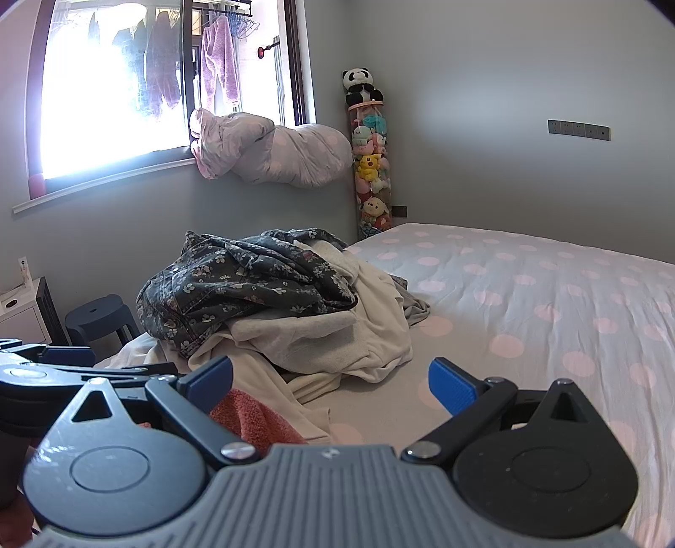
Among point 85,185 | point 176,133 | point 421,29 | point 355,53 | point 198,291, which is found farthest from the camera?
point 355,53

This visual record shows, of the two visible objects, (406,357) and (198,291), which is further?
(406,357)

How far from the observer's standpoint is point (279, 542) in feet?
0.105

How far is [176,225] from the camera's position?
1275mm

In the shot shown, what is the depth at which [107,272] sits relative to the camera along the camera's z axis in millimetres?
1057

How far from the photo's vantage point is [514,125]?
1466mm

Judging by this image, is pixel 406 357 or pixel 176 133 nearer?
pixel 406 357

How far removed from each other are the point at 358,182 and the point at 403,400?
1.940 m

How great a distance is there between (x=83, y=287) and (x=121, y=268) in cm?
19.8

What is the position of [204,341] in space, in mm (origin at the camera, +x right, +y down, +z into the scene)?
(-151, 72, 337)

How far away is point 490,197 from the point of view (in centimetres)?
173.4

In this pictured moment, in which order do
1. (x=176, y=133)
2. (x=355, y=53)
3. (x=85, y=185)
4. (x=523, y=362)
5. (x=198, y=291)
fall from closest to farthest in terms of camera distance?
(x=198, y=291)
(x=523, y=362)
(x=85, y=185)
(x=176, y=133)
(x=355, y=53)

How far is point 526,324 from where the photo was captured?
52.9 cm

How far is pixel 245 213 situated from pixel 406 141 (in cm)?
121.1

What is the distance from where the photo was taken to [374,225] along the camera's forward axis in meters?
2.166

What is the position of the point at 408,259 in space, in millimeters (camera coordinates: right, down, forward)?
(226, -62, 937)

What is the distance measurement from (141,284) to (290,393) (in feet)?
3.816

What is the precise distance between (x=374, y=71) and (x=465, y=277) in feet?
6.178

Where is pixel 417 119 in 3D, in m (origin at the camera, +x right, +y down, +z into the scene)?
(0.558, -1.082, 1.855)

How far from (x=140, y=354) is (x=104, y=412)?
15.35 inches

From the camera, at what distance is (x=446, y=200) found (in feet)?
6.362

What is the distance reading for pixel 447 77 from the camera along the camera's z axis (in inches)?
62.97

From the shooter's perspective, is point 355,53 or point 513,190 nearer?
point 513,190
